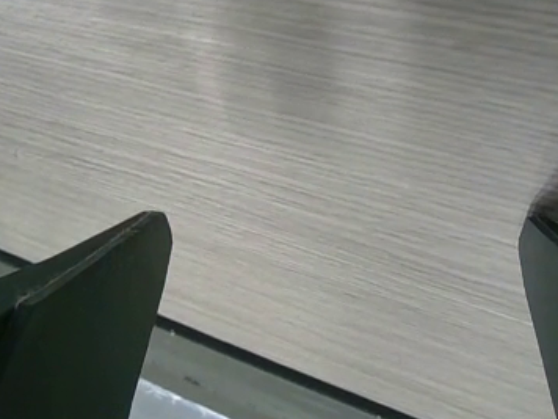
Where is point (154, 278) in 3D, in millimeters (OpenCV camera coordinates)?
(-28, 15, 147)

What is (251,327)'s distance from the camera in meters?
0.29

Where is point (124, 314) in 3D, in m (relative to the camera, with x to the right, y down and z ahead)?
(-0.030, 0.020, 0.128)

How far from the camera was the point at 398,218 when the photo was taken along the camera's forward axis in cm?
16.9

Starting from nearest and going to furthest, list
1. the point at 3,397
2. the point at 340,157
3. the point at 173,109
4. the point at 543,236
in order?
the point at 3,397
the point at 543,236
the point at 340,157
the point at 173,109

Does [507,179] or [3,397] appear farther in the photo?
[507,179]

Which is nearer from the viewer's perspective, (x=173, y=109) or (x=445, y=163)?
(x=445, y=163)

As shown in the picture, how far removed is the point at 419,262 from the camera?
18.1 cm

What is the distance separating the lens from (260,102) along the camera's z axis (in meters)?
0.16

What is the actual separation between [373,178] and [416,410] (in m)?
0.15

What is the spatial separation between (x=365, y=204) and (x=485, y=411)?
121 millimetres

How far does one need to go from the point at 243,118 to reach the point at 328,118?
28mm

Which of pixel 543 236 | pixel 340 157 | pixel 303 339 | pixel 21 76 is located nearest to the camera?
pixel 543 236

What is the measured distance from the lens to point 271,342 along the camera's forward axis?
29.5 centimetres

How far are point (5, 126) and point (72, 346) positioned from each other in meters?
0.17

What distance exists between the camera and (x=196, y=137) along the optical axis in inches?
7.37

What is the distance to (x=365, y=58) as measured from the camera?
129mm

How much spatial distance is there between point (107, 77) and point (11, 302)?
0.11 meters

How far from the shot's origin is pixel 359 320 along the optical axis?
23.2 centimetres

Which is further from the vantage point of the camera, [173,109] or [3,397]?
[173,109]

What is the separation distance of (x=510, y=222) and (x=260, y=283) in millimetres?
122

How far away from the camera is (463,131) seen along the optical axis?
0.13 m

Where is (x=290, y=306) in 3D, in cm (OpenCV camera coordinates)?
(0.5, 3.8, 25.2)
